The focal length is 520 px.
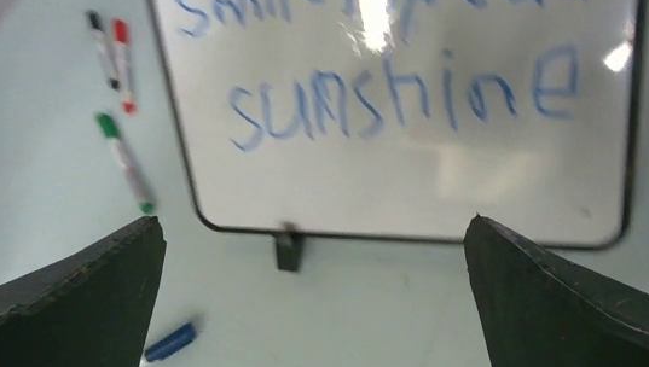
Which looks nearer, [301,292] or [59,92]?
[301,292]

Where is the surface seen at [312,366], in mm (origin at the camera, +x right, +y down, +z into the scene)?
(-8, 125, 358)

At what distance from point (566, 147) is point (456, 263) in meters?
0.109

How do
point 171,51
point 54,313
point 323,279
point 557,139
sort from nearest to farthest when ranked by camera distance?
1. point 54,313
2. point 557,139
3. point 171,51
4. point 323,279

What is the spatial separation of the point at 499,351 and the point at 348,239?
0.251 metres

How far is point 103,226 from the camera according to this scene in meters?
0.472

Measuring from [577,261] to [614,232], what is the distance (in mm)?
39

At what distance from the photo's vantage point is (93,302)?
10.1 cm

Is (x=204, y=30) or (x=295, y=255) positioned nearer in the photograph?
(x=204, y=30)

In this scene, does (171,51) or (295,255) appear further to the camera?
(295,255)

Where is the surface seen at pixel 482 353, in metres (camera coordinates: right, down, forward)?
(0.099, 0.106, 0.329)

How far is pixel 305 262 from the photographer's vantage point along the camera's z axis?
394 millimetres

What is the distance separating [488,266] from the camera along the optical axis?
0.425 feet

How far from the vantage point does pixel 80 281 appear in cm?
9.4

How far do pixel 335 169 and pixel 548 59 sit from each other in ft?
0.478

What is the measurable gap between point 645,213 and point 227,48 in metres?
0.292

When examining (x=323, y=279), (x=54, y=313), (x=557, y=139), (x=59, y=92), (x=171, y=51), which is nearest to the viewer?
(x=54, y=313)

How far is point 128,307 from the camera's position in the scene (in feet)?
0.393

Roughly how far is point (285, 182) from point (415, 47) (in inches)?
5.16

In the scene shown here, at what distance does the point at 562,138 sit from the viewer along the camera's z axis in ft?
0.959

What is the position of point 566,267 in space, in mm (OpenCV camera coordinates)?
(48, 17, 104)

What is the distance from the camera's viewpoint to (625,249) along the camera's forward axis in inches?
12.94

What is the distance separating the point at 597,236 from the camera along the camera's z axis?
30.6 cm
